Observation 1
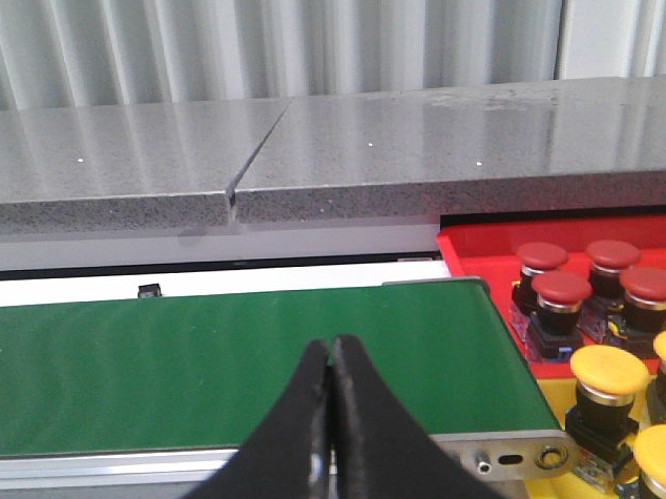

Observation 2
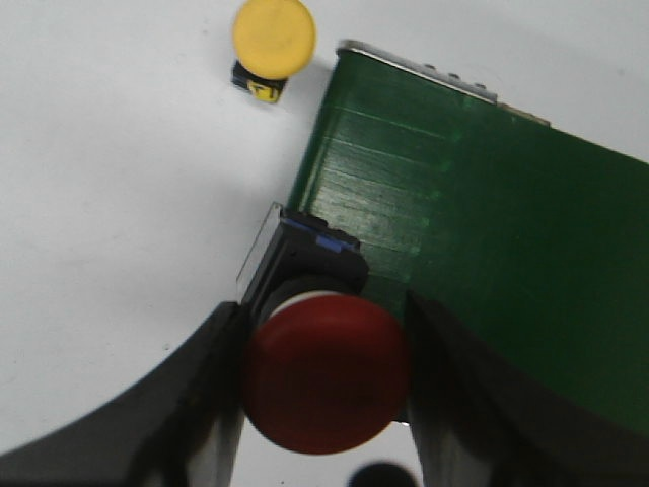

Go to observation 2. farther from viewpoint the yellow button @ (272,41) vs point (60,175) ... point (60,175)
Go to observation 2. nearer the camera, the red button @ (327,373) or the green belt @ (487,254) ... the red button
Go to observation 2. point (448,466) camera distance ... 9 cm
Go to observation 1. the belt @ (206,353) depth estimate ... 33 cm
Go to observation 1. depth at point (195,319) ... 36 cm
